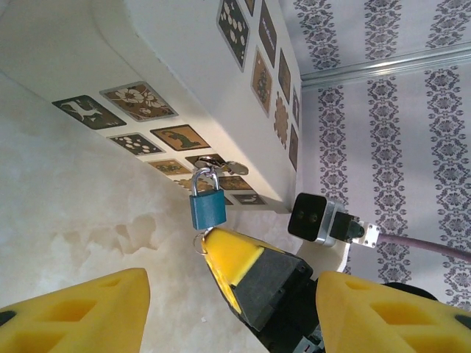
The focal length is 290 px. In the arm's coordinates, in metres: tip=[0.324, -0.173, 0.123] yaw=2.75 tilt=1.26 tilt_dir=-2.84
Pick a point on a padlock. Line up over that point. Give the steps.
Padlock: at (208, 205)
Where the gripper would land: (20, 267)
Error right in the picture ≈ 0.086 m
Error up in the picture ≈ 0.036 m
Picture right, in the arm's axes = (cos(yaw), sin(yaw)) = (cos(2.75), sin(2.75)) = (-0.924, 0.382)
Picture up, in the arm's axes = (-sin(yaw), cos(yaw)) = (-0.382, -0.924)
Move = error right * picture right + error up * picture up = 0.086 * (-0.924, 0.382) + 0.036 * (-0.382, -0.924) = (-0.093, 0.000) m
New position = tip + move = (0.324, -0.173) + (-0.093, 0.000) = (0.231, -0.173) m
Length of the move = sqrt((-0.093)^2 + 0.000^2) = 0.093 m
Lined up already (within 0.02 m)? 0.093 >= 0.02, so no
